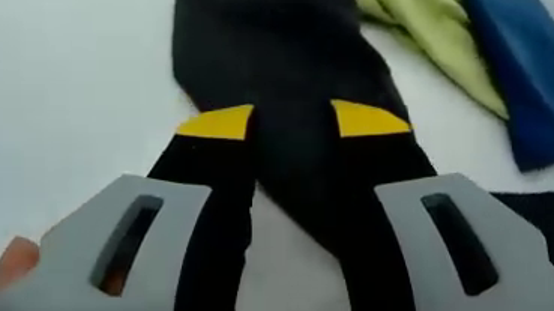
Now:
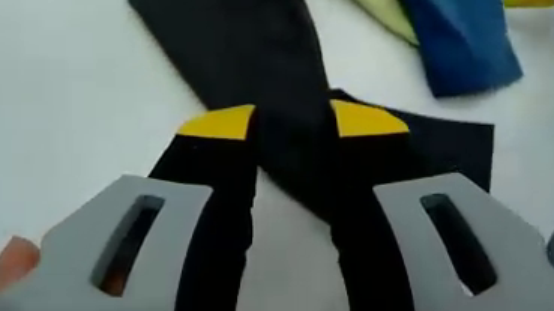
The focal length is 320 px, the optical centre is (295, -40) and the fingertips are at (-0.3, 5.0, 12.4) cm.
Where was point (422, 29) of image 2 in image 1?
[512, 102]
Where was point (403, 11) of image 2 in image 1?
[492, 83]
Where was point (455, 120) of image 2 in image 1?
[537, 192]
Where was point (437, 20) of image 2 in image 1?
[529, 94]
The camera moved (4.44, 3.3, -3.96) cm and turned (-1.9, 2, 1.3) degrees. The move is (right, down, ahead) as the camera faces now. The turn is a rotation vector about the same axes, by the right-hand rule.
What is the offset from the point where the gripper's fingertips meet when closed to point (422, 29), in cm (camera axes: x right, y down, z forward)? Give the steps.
Match in image 1: (512, 102)
Lens distortion: too large to triangulate
Depth ≈ 19.0 cm
Right of the camera ≈ 8.2 cm
Down from the camera ≈ 4.4 cm
Offset = (right, down, depth) - fingertips = (8.2, 4.4, 19.0) - (-0.3, 5.0, 12.4) = (8.5, -0.6, 6.6) cm
Between the fingers? no
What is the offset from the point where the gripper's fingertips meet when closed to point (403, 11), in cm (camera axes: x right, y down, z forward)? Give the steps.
Match in image 1: (492, 83)
Lens distortion: too large to triangulate
Depth ≈ 21.0 cm
Right of the camera ≈ 7.4 cm
Down from the camera ≈ 3.5 cm
Offset = (right, down, depth) - fingertips = (7.4, 3.5, 21.0) - (-0.3, 5.0, 12.4) = (7.7, -1.5, 8.6) cm
Between the fingers? no
